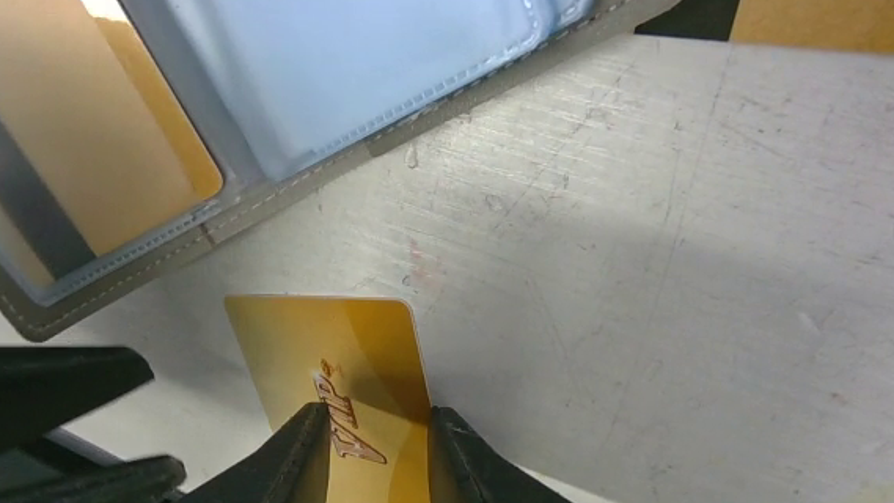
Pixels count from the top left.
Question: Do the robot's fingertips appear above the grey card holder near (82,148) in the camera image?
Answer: no

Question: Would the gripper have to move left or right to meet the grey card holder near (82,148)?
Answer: left

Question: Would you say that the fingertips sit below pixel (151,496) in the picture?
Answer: no

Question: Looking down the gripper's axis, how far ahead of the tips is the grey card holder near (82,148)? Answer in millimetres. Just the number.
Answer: 25

